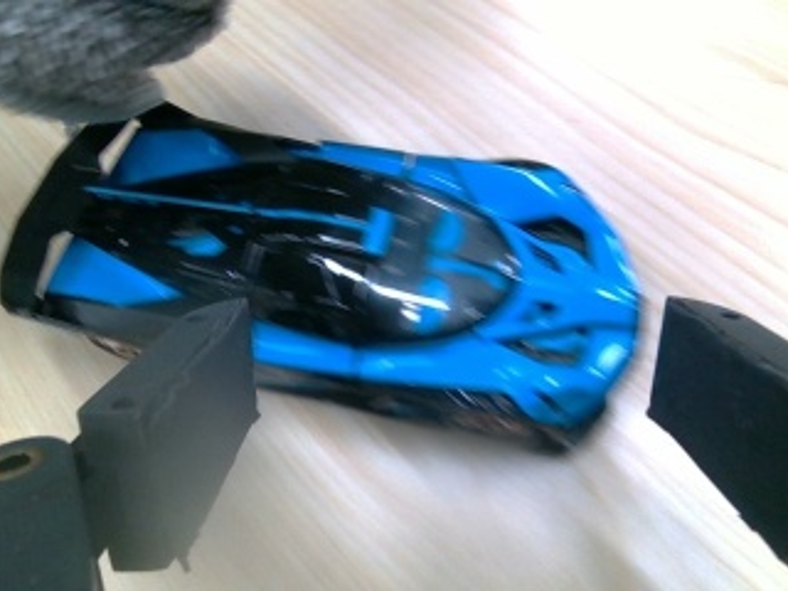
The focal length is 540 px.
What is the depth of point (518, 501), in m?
0.12
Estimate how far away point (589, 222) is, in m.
0.13
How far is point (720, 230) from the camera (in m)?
0.15
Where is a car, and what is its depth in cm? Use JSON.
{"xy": [429, 269], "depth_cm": 12.1}
